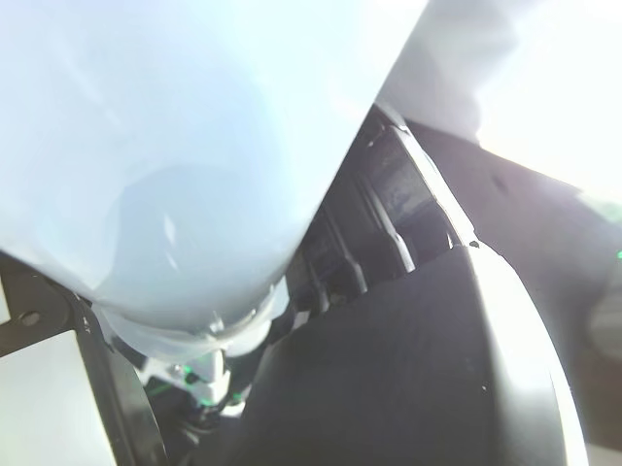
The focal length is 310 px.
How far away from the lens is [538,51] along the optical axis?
0.327 m

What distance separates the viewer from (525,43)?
0.327 m

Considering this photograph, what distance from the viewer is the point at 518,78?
34.9 cm

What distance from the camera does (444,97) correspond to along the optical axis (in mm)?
403

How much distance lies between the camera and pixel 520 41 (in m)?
0.328

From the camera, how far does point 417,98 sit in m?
0.424
